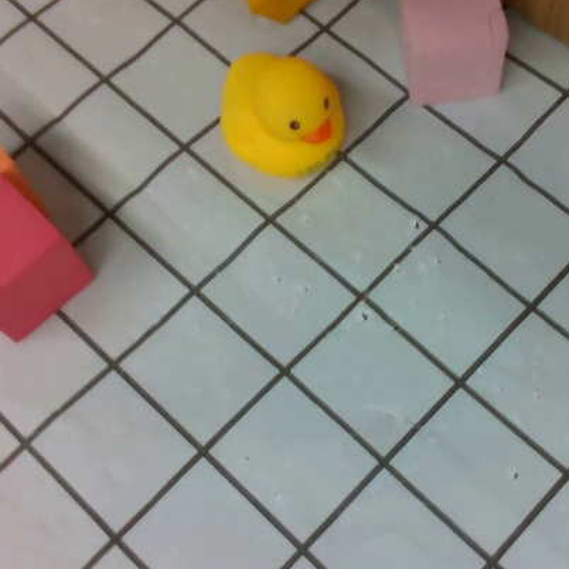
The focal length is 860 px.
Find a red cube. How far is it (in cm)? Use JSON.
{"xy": [2, 254], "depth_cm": 28.7}
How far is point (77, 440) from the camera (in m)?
0.298
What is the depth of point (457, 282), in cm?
31.6
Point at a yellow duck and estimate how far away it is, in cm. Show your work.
Location: (282, 112)
Edges: (222, 108), (344, 123)
Span in the image = sqrt((344 - 222)^2 + (123 - 108)^2) = 123 px
Actual span: about 4.7 cm
Distance = focal length * actual span / span in the image = 860 * 4.7 / 123 = 32.9 cm
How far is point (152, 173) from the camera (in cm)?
33.6
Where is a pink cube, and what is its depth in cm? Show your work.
Location: (455, 30)
Edges: (404, 48), (506, 48)
Span in the image = 506 - 404 = 102 px
Actual span: about 3.7 cm
Distance = focal length * actual span / span in the image = 860 * 3.7 / 102 = 31.2 cm
